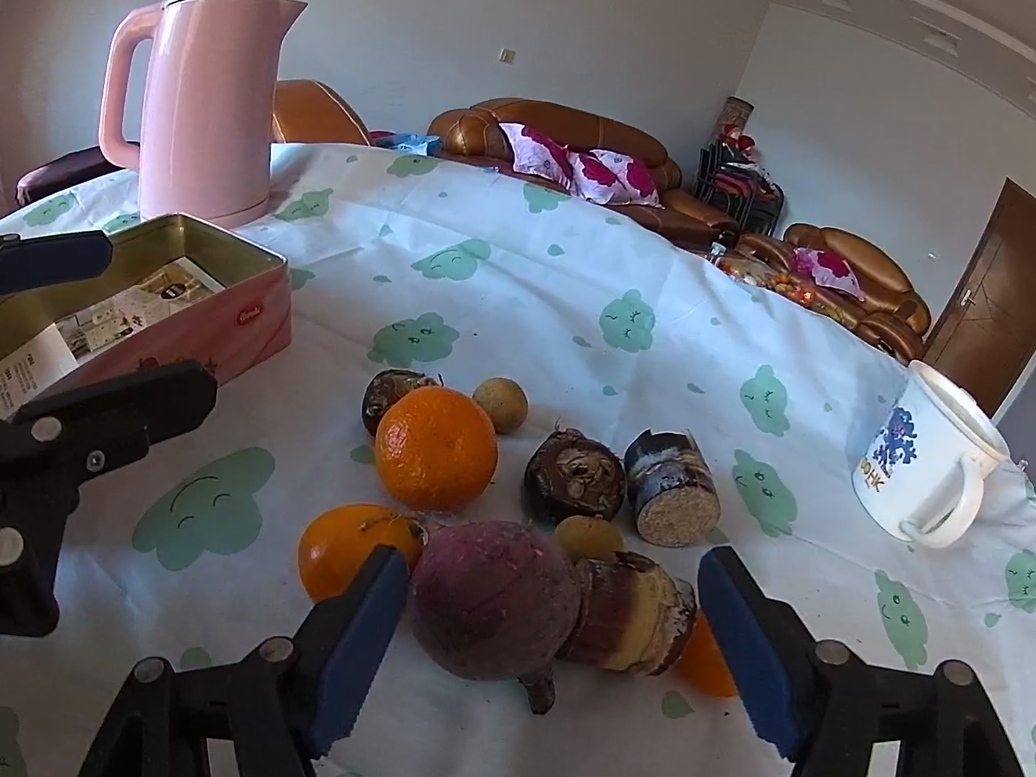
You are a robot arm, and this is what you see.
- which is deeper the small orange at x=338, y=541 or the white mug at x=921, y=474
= white mug
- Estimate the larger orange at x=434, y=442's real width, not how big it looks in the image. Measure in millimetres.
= 46
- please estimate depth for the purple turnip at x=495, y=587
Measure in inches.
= 4.6
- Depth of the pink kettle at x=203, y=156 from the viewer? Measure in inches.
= 10.8
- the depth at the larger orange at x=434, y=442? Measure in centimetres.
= 16.6
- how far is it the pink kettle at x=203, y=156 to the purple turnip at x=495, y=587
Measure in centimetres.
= 41.3
